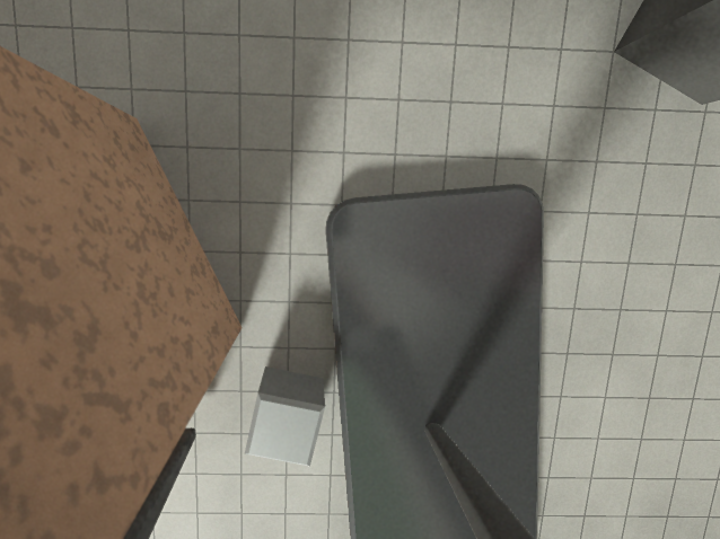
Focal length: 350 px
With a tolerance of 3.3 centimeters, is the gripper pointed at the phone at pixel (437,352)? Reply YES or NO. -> NO
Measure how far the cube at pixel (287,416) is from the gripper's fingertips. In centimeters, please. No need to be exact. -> 2
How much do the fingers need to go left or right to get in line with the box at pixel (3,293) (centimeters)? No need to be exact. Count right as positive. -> -4
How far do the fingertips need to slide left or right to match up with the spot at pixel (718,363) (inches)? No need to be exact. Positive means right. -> 6
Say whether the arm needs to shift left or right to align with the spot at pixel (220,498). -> left
